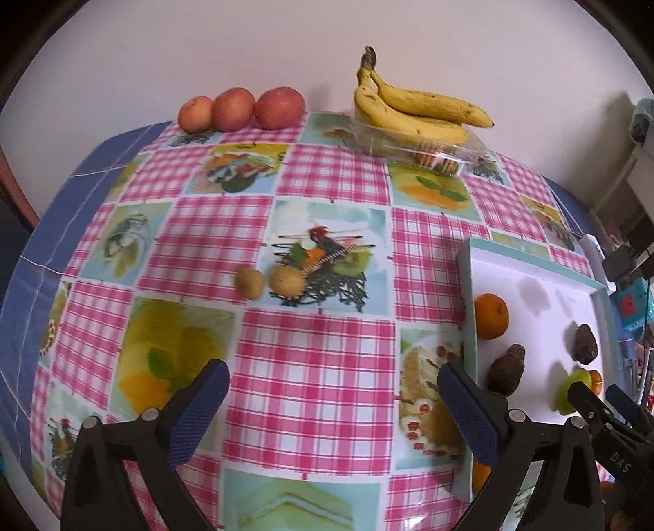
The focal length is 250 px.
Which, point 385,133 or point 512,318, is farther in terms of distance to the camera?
point 385,133

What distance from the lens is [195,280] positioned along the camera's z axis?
204mm

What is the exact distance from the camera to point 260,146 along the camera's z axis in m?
0.301

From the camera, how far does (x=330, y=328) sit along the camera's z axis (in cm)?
19.4

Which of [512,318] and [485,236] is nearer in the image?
[512,318]

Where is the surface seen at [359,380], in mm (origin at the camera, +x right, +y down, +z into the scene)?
(21, 69, 177)

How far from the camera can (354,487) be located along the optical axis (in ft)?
0.451

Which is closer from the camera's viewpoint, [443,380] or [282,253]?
[443,380]

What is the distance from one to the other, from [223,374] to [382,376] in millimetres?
123

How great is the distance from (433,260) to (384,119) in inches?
6.91

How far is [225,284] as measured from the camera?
0.205 metres

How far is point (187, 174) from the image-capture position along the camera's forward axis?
10.51 inches

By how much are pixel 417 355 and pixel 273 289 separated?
0.413ft

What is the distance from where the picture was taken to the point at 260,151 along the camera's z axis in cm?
29.4

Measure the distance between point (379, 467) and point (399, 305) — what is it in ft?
0.432

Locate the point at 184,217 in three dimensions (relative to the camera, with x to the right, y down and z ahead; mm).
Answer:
(-163, -78, 237)

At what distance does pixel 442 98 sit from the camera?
24.4 cm
